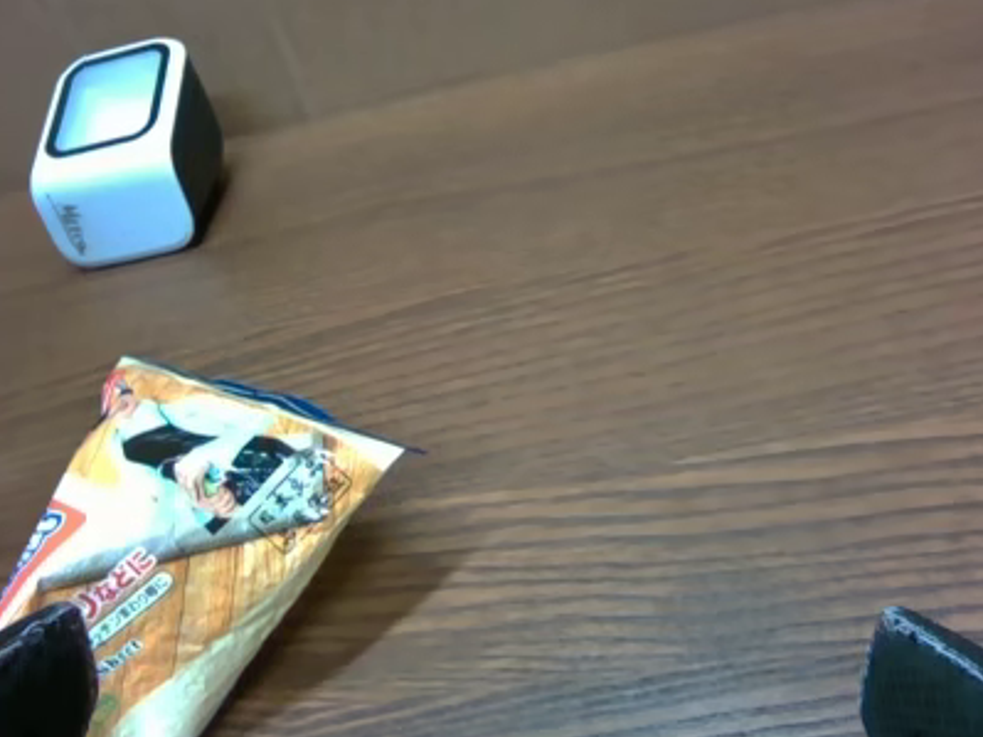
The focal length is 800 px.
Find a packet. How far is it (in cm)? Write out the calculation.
Pixel: (215, 484)
Opposite edges: (55, 496), (260, 642)
Size in the image = √((260 - 55)² + (642 - 496)²) = 252 px
Actual size ≈ 6.9 cm
Depth = focal length × actual size / size in the image = 800 × 6.9 / 252 = 21.9 cm
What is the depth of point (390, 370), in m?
0.340
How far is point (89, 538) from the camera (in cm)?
20.8
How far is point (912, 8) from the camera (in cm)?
48.8
